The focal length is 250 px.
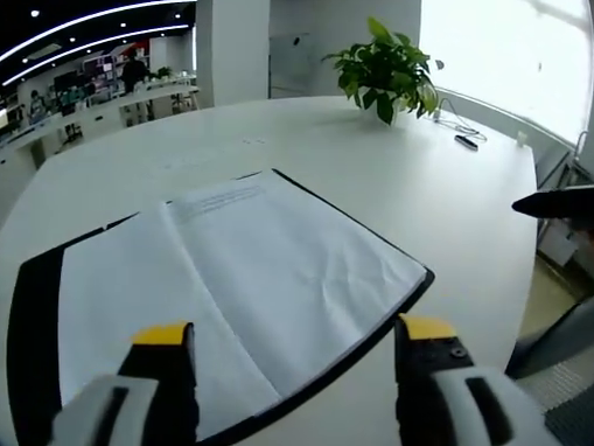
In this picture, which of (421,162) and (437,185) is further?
(421,162)

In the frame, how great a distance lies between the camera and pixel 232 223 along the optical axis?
28.4 cm

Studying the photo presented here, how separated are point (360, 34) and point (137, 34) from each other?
5810 millimetres

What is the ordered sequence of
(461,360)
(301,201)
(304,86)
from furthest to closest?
(304,86) > (301,201) > (461,360)

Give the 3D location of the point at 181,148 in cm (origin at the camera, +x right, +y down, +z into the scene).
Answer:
(-27.9, -17.6, 52.7)

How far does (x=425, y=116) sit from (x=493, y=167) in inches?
24.89

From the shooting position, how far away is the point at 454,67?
61.72 inches

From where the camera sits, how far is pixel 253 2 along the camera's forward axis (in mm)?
1937

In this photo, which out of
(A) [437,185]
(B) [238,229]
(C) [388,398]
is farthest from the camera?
(A) [437,185]

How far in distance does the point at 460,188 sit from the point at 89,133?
249.1 centimetres

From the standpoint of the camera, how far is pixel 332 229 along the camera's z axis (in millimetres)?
280

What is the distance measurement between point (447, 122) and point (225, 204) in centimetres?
125.4

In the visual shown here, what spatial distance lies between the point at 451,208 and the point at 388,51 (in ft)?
1.972

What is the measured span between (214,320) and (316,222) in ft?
0.533

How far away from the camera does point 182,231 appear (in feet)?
0.882

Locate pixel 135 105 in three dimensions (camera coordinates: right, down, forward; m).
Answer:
(-2.918, -2.078, 3.363)

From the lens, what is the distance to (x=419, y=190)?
0.393 m

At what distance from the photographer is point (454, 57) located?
151.8 centimetres

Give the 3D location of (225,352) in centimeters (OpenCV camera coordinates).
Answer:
(-5.3, 9.8, 16.2)

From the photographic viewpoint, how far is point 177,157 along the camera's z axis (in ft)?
1.586

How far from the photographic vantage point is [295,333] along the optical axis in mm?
177

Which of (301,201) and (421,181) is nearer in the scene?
(301,201)

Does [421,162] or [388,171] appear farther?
[421,162]
